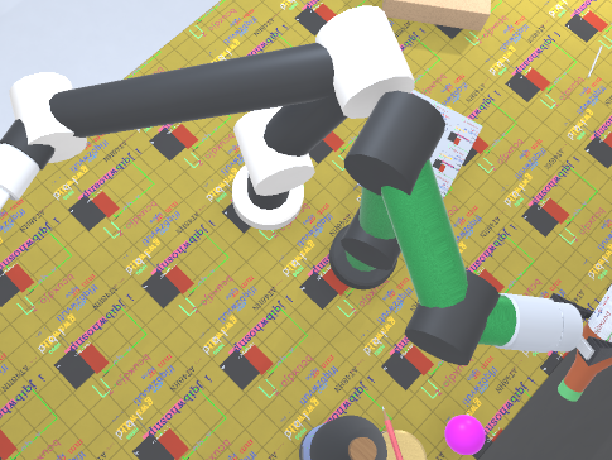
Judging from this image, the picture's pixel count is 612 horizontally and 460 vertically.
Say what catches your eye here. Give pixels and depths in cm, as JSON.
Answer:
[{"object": "bottle", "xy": [343, 453], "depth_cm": 82.5}, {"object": "ball", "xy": [464, 435], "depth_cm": 106.7}]

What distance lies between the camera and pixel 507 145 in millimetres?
1295

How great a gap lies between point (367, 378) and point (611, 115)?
676 millimetres

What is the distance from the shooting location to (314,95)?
0.89 meters

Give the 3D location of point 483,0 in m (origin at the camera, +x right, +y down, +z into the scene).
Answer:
(0.328, -0.424, 1.325)

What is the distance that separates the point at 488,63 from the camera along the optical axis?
4.417 feet

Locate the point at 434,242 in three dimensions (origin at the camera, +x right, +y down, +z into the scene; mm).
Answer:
(147, 14, 819)

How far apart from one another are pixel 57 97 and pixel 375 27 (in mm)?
469

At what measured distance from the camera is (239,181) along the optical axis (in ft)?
3.88

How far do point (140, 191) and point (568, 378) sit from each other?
2.397ft

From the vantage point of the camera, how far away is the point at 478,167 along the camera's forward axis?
50.22 inches

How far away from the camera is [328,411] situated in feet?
3.65

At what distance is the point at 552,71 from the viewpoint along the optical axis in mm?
1355

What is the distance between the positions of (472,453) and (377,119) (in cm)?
56.5

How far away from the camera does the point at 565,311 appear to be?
2.991 ft
